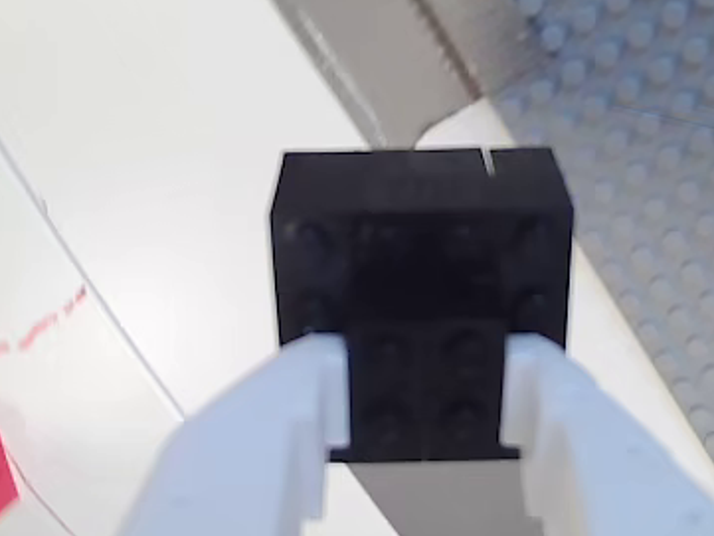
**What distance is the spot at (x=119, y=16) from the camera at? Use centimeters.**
25.7 centimeters

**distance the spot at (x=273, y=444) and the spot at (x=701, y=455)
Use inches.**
6.6 inches

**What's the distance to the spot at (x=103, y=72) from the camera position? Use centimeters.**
26.6 centimeters

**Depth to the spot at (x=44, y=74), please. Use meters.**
0.276 meters

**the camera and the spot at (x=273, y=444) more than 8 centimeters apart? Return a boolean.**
True

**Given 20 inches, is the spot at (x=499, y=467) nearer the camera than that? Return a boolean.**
True

